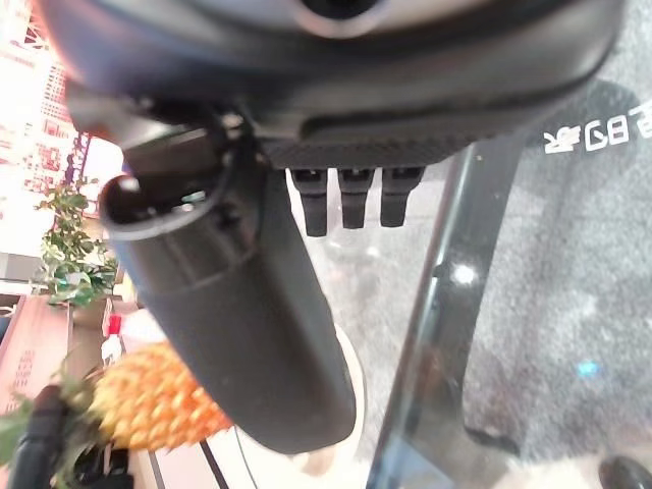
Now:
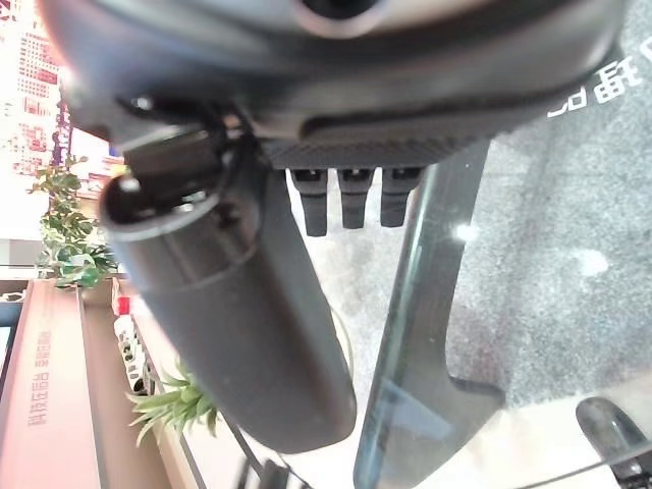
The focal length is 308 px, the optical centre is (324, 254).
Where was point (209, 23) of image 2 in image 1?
on the gripper
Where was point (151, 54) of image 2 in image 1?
on the gripper
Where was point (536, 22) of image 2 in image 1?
on the gripper
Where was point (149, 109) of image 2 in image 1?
on the gripper
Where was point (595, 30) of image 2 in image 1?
on the gripper
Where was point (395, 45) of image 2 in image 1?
on the gripper
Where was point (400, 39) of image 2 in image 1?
on the gripper
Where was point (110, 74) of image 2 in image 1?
on the gripper
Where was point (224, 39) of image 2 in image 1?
on the gripper
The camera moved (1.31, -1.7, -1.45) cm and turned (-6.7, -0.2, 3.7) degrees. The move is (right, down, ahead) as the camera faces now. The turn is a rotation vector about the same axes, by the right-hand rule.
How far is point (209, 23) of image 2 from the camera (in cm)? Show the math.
Match in image 1: it moves with the camera, so can't triangulate
Depth ≈ 3.9 cm
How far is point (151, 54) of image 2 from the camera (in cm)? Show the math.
Match in image 1: it moves with the camera, so can't triangulate
Depth ≈ 4.1 cm
